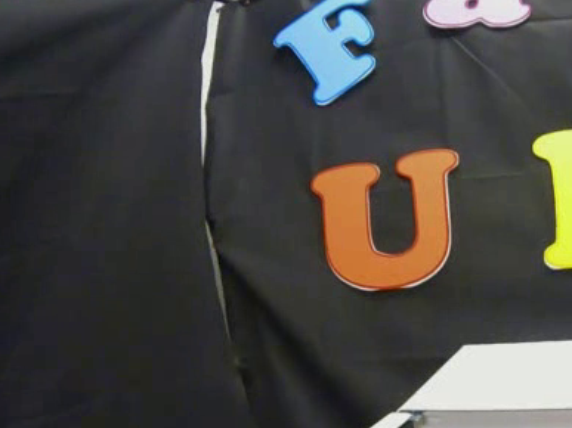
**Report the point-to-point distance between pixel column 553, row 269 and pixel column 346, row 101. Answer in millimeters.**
598 mm.

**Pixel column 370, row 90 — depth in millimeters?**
997 mm.

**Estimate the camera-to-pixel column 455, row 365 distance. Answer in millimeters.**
538 mm.

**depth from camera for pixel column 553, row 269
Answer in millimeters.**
731 mm.

